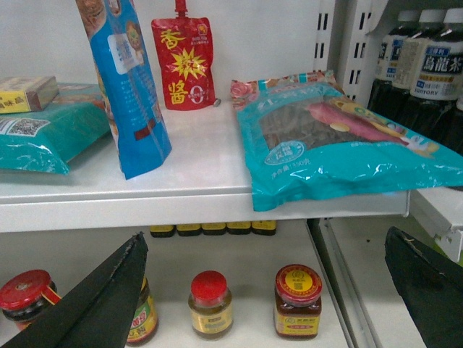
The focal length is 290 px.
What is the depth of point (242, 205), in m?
0.28
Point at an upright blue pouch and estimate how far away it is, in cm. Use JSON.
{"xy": [126, 87], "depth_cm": 27.6}
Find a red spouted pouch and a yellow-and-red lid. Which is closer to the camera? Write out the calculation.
Red spouted pouch: pixel (182, 61), depth ≈ 50.1 cm
Yellow-and-red lid: pixel (296, 300), depth ≈ 41.4 cm
Comparison: 41.4 < 50.1
Closer: yellow-and-red lid
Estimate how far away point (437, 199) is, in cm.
35.9
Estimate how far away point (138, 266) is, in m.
0.09
